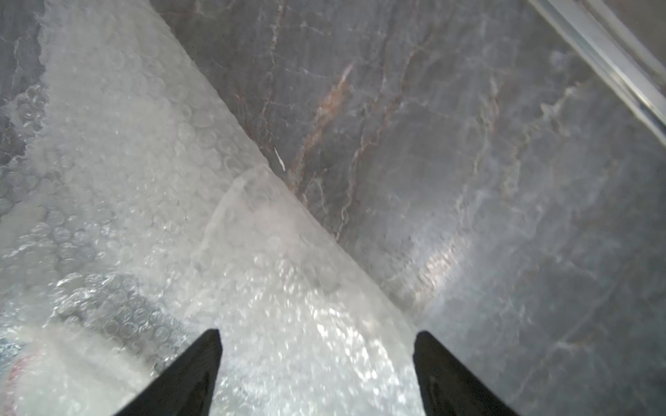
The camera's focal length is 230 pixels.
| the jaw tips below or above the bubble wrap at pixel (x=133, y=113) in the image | below |
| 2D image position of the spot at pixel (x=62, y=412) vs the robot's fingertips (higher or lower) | lower |
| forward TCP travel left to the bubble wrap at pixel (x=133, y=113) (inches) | 4.1 |
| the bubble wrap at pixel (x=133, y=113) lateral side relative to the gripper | left |
